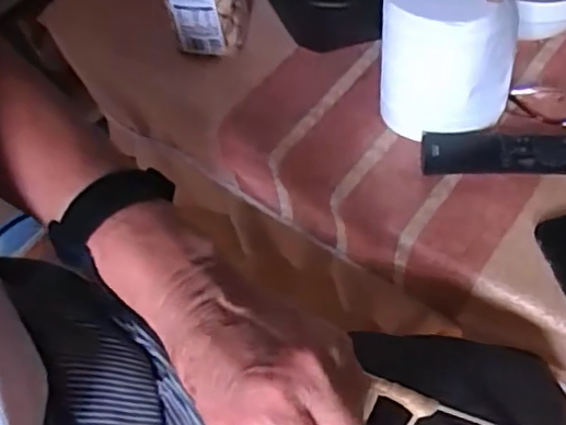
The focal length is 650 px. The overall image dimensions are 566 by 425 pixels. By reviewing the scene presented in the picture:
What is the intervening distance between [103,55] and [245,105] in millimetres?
175

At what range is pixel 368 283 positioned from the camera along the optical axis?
588mm

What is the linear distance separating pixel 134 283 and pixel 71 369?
0.327 feet

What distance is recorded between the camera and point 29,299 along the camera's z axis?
0.435 metres

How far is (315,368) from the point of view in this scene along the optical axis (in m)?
0.305

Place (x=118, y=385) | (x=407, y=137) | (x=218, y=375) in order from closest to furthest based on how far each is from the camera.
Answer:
1. (x=218, y=375)
2. (x=118, y=385)
3. (x=407, y=137)

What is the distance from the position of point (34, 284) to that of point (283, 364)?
215mm

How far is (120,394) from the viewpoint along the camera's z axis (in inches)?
16.41

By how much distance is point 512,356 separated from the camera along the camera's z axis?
0.442 metres

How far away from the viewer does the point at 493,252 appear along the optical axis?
48.8cm

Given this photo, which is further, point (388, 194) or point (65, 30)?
point (65, 30)

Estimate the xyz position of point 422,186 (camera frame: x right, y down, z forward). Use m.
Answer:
(0.114, -0.020, 0.524)

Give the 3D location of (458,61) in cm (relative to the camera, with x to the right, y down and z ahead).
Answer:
(13.0, -11.0, 47.9)

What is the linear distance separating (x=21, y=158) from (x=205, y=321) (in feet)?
0.463

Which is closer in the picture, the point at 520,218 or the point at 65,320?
the point at 65,320

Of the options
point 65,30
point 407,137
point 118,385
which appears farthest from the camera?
point 65,30

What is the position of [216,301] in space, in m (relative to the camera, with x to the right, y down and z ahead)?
(-0.035, 0.048, 0.347)

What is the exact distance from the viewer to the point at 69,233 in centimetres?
37.6

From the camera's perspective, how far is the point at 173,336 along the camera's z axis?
350mm

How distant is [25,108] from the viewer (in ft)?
1.247

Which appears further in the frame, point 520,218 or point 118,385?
point 520,218

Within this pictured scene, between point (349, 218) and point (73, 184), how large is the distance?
235 millimetres

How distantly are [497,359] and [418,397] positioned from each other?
9.6cm
